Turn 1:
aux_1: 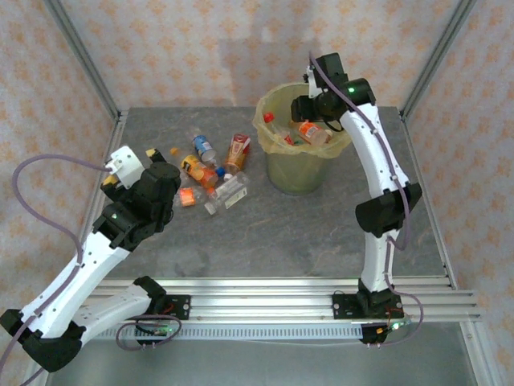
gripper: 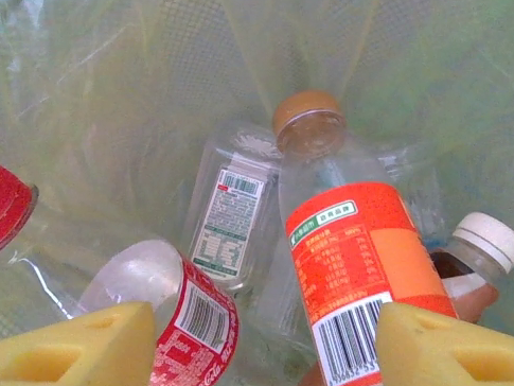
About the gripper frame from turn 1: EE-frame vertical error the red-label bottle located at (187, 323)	down: 2.3 inches
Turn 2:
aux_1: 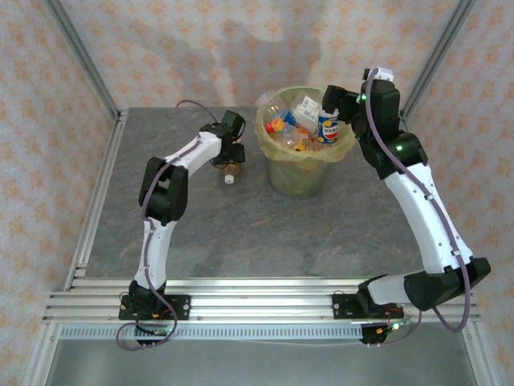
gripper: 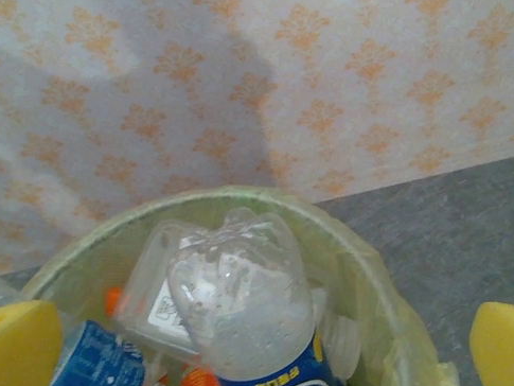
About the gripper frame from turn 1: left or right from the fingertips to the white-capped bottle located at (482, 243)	right
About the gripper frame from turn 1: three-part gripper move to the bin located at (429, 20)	right: 2.6 inches, then up: 2.1 inches, then forward: 4.1 inches
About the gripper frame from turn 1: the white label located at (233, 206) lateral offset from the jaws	left: 0.7 inches
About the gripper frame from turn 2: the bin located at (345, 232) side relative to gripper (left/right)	right
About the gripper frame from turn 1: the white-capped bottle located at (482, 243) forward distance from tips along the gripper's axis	3.9 inches
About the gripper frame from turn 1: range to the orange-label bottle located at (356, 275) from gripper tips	2.8 inches
